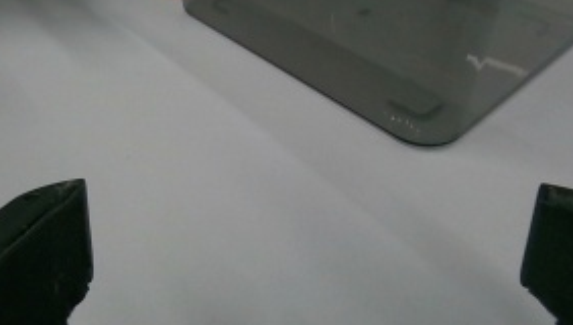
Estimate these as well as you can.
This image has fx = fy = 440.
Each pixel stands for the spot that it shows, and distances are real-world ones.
The direct distance between the point at 275,133 and the point at 350,273 works out to 0.086 m.
Relative to the camera, the point at 94,183 sits at a depth of 0.210 m.
Between the point at 275,133 and the point at 458,323, the more distant from the lens is the point at 275,133.
From the viewpoint of this photo, the point at 252,137 is 0.225 m away.
In this photo, of the point at 299,84 and the point at 350,273, the one closer to the camera is the point at 350,273.
